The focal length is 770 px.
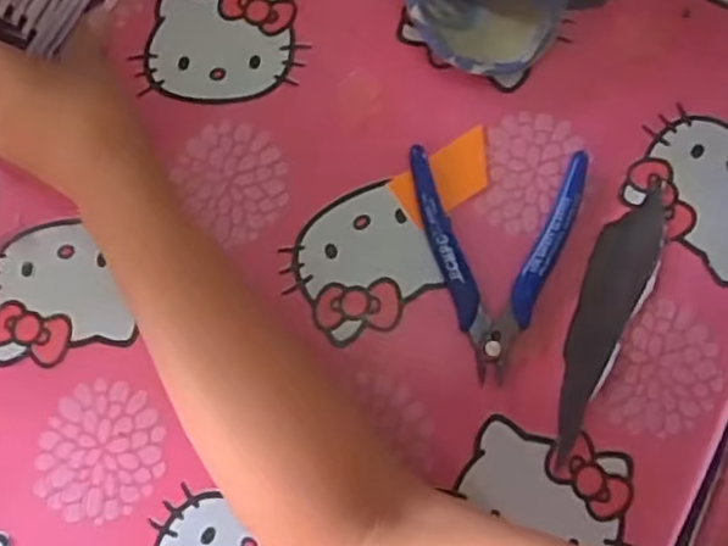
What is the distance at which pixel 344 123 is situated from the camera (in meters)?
0.411

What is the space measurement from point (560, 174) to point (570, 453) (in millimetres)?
141

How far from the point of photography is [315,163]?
16.01 inches

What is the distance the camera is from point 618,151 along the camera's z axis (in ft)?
1.320

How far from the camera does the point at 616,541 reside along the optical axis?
1.186 ft

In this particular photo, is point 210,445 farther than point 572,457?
No

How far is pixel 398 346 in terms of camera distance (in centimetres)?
38.4

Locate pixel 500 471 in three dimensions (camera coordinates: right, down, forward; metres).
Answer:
(0.066, 0.095, 0.370)

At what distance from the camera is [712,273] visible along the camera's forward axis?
15.22 inches

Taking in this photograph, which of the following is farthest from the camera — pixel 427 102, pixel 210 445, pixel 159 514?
pixel 427 102

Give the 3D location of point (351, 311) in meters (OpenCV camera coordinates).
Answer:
(-0.006, 0.019, 0.389)

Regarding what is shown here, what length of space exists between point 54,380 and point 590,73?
12.61 inches

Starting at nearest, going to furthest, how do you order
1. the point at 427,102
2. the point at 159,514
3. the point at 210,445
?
the point at 210,445, the point at 159,514, the point at 427,102

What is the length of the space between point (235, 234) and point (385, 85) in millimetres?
113

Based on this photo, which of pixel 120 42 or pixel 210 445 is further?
pixel 120 42

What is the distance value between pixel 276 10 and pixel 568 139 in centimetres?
17.4

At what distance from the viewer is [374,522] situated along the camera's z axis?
0.285 meters

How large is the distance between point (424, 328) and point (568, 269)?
3.10 inches

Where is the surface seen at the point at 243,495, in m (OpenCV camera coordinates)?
(-0.047, 0.087, 0.301)

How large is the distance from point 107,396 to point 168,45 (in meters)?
0.191

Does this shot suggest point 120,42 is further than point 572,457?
Yes

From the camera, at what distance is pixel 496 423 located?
37.5 centimetres

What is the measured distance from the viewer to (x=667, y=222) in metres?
0.393
